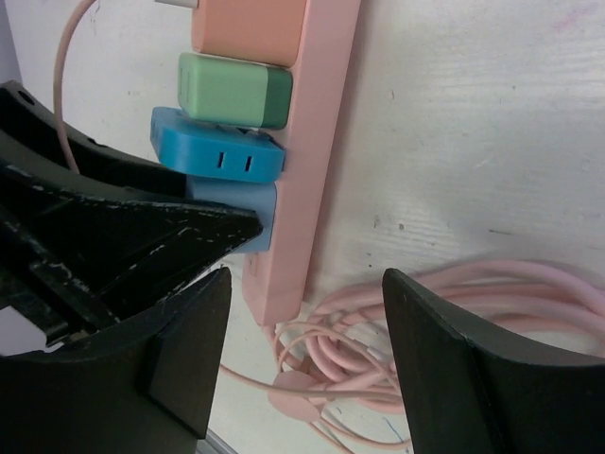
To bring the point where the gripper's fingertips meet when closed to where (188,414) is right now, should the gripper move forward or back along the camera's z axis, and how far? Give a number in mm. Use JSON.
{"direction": "back", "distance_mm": 50}

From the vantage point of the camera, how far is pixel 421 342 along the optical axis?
3.89 inches

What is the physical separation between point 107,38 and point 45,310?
1.044 feet

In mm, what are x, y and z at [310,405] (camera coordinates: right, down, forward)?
(0, 109, 234)

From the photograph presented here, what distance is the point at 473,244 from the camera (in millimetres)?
171

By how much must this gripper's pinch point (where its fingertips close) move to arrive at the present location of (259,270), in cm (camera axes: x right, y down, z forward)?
(-2.8, 0.4, 7.0)

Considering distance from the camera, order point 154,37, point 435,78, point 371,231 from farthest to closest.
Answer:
point 154,37
point 371,231
point 435,78

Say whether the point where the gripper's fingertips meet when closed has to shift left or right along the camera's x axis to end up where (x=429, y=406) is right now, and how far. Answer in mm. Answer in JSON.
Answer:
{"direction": "right", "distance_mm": 31}

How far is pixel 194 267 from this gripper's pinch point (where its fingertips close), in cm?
6.4

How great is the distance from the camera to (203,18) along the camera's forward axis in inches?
5.50

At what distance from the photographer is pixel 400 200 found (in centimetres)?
19.1

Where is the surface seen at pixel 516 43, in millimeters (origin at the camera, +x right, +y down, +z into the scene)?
(80, -74, 143)

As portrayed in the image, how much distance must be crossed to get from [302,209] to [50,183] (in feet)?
0.36

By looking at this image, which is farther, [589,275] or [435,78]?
[435,78]

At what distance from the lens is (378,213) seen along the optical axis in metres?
0.20

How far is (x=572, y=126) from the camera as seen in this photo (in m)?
0.14

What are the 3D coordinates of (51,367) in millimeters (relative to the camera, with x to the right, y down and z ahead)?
(-34, 18, 48)

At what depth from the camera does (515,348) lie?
0.07 m

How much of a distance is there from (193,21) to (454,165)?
0.420ft

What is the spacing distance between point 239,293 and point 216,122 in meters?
0.18

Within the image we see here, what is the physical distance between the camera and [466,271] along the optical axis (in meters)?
0.18

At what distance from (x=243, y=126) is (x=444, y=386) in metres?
0.13

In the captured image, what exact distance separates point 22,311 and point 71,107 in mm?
406

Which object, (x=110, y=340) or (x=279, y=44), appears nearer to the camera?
(x=110, y=340)

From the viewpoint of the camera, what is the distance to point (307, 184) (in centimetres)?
18.9

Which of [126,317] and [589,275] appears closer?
[589,275]

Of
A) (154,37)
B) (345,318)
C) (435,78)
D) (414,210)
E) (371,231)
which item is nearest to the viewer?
(435,78)
